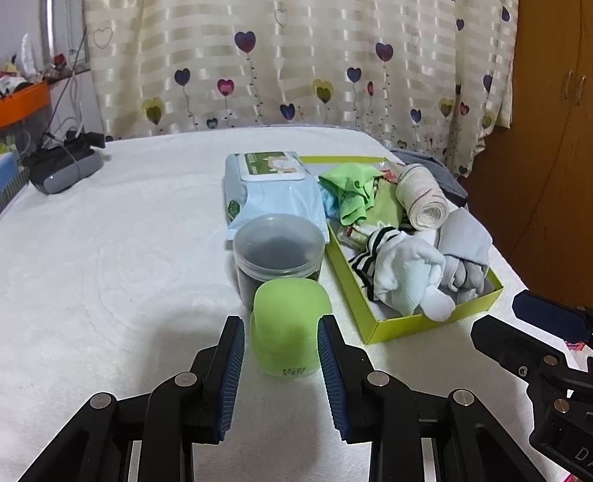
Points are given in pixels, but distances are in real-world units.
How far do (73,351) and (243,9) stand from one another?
2.570ft

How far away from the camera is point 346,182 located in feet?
0.976

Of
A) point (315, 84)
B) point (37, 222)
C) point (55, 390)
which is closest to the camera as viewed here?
point (55, 390)

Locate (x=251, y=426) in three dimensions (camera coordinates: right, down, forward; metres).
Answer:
(-0.028, 0.121, 0.159)

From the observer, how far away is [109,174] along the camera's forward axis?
0.410m

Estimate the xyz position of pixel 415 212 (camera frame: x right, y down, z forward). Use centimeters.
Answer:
(11.8, -2.9, 26.7)

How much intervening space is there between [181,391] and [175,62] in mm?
734

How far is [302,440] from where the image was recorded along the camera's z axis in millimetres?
154

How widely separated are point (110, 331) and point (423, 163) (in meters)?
0.845

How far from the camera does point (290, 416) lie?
167 mm

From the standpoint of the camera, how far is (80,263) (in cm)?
25.2

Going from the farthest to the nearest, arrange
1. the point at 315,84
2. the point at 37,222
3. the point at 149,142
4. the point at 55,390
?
the point at 315,84, the point at 149,142, the point at 37,222, the point at 55,390

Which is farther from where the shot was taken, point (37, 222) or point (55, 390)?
point (37, 222)

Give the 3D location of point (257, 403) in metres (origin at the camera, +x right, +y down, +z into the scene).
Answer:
(-0.025, 0.110, 0.172)

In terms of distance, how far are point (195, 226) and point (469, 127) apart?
984 mm

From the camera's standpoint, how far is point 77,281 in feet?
0.767

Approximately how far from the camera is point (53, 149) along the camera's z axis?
0.349 meters

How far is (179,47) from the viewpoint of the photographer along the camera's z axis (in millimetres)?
541

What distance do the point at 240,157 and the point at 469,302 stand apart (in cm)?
28.3

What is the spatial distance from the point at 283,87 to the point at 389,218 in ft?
1.834

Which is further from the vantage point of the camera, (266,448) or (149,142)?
(149,142)

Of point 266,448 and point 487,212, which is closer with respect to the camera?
point 266,448

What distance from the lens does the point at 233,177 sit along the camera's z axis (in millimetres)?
300
